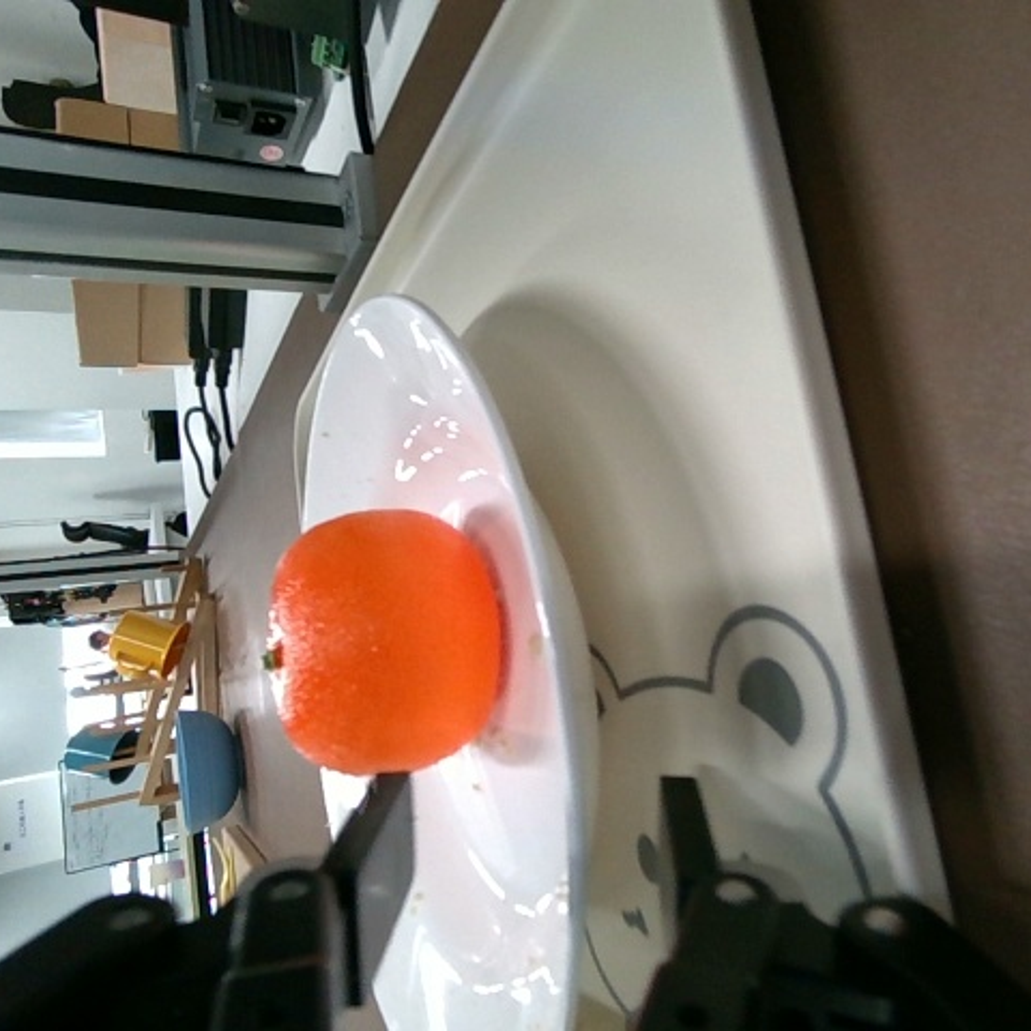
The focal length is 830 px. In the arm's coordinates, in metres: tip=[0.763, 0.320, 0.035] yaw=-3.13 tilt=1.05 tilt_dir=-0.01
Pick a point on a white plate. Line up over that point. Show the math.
White plate: at (402, 430)
Going straight down, the gripper lands at: (675, 785)
Error right in the picture ≈ -0.114 m
Error up in the picture ≈ 0.077 m
Picture right, in the arm's axes = (cos(yaw), sin(yaw)) = (cos(-3.13), sin(-3.13)) = (-1.000, -0.012)
Picture up, in the arm's axes = (-sin(yaw), cos(yaw)) = (0.012, -1.000)
Move = error right * picture right + error up * picture up = -0.114 * (-1.000, -0.012) + 0.077 * (0.012, -1.000) = (0.115, -0.076) m
Goal = tip + move = (0.763, 0.320) + (0.115, -0.076) = (0.878, 0.244) m
Distance to move = sqrt(0.115^2 + (-0.076)^2) = 0.138 m
Lined up before the move (within 0.02 m)? 0.138 >= 0.02, so no
